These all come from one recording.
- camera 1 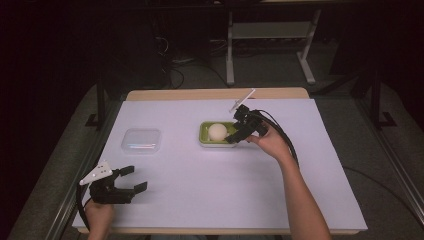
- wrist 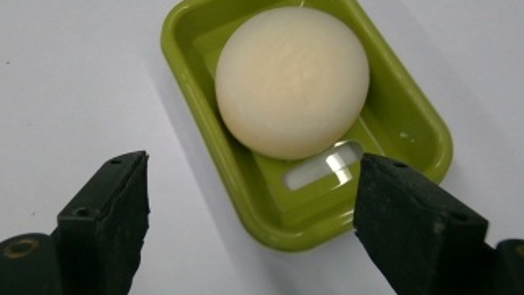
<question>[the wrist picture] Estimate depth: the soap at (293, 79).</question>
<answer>5.7 inches</answer>
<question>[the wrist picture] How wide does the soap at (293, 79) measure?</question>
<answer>2.6 inches</answer>
